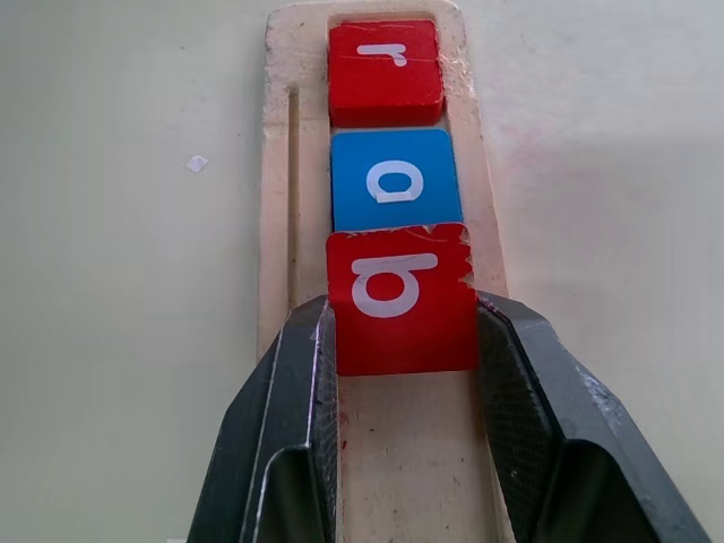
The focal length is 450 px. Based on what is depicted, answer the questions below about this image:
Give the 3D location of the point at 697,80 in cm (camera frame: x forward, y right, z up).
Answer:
(13.4, 10.5, 5.8)

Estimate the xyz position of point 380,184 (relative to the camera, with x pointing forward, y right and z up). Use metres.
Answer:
(0.113, 0.006, 0.022)

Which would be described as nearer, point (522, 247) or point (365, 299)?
point (365, 299)

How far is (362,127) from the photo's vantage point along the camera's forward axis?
0.408ft

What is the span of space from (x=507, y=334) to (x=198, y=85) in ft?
0.385

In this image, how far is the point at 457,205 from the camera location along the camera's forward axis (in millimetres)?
112

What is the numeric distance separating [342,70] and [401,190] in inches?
1.59

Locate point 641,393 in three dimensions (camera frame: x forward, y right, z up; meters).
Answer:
(0.107, 0.070, -0.030)

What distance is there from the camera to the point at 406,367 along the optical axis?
9.0 centimetres

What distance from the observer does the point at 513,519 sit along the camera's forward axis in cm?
7.4

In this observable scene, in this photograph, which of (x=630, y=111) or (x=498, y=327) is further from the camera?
(x=630, y=111)

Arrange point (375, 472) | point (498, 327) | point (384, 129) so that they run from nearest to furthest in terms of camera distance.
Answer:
point (498, 327), point (375, 472), point (384, 129)

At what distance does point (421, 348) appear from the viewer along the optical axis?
0.090 metres

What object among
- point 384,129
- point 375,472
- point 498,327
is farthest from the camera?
point 384,129

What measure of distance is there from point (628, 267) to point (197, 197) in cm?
11.9

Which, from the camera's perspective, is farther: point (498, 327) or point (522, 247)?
point (522, 247)

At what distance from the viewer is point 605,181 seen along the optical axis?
0.125 m

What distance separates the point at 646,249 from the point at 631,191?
0.057ft

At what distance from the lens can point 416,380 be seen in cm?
10.7

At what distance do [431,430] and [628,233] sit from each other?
0.076m

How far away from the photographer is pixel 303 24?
0.139m

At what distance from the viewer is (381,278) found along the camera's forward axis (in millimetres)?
93
